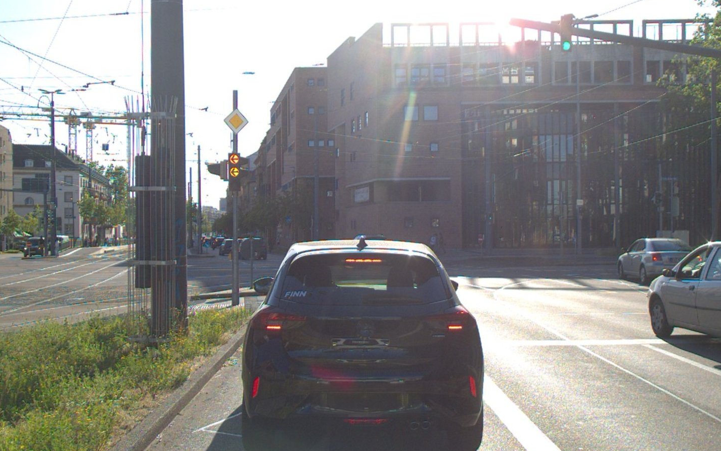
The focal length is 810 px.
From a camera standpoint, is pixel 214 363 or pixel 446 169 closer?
pixel 214 363

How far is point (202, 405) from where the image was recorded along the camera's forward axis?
7337 millimetres

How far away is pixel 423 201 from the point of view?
74611 mm

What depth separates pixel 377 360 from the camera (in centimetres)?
525

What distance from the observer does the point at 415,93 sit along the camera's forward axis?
2943 inches

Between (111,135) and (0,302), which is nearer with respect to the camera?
(0,302)

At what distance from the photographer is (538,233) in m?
71.8

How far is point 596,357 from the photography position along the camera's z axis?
33.2 ft

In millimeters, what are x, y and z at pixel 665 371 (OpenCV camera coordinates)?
(3492, 1594, 9214)

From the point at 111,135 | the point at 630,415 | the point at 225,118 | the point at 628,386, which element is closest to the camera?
the point at 630,415

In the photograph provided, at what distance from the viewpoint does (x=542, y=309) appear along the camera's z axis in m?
16.9

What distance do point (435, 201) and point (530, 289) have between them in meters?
51.4

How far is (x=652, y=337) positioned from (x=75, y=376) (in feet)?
27.0

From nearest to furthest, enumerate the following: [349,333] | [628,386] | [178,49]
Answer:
[349,333] < [628,386] < [178,49]

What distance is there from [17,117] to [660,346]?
79.2ft

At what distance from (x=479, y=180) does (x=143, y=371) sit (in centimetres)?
6750

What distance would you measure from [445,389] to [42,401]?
3784 millimetres

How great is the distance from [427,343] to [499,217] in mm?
69066

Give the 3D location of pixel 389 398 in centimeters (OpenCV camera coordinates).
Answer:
(19, 109, 538)

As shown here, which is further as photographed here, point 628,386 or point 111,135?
point 111,135

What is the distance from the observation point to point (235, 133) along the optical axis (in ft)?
59.8

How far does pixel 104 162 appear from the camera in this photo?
128 feet

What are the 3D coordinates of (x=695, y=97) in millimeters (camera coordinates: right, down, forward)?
(23252, -8429, 55981)
